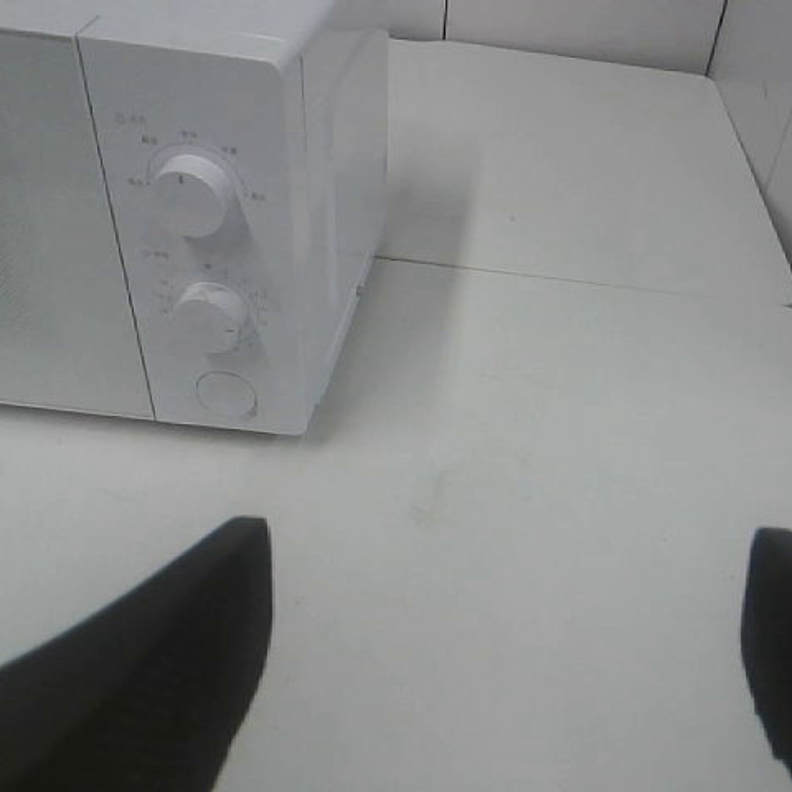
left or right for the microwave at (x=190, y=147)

left

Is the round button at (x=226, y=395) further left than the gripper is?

Yes

